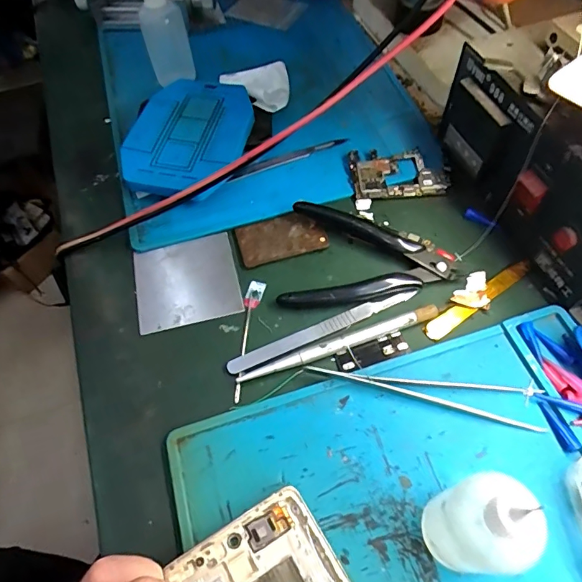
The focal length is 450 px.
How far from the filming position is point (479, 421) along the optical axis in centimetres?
24.7

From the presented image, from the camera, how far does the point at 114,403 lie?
10.28 inches

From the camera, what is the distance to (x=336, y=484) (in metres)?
0.235

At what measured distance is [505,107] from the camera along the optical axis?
266 mm

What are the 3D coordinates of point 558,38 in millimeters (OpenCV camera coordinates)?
(155, -146, 262)

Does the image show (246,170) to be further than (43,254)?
No

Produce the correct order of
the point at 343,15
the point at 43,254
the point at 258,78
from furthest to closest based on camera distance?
the point at 43,254 → the point at 343,15 → the point at 258,78

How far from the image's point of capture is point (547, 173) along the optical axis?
0.821ft

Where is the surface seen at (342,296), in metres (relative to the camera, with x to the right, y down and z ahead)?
(0.033, 0.003, 0.287)

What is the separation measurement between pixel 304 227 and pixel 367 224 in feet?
0.144

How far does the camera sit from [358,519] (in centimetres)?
22.5

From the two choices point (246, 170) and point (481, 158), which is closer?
point (481, 158)

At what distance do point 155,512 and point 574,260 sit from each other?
0.265 metres

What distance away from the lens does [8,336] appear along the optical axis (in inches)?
44.21

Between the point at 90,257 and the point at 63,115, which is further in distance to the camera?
the point at 63,115

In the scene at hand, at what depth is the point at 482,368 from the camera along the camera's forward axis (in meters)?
0.265

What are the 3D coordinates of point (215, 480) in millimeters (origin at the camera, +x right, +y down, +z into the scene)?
(-40, 100, 239)

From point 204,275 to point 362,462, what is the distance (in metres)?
0.155

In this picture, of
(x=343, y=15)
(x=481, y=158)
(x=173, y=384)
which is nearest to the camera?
(x=173, y=384)

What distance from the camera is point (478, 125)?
0.954 ft

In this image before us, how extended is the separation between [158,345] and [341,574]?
16.2 centimetres

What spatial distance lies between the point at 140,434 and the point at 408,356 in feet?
0.524

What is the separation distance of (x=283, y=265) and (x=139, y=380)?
4.64 inches
